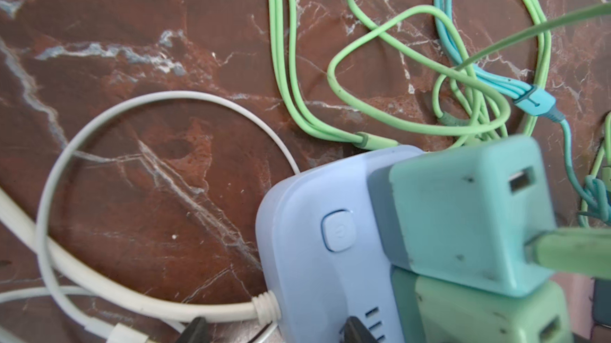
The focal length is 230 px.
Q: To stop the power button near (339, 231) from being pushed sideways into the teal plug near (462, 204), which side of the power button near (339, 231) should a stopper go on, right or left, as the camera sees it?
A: Right
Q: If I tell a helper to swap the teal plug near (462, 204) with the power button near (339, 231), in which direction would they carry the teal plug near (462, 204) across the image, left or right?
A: Left
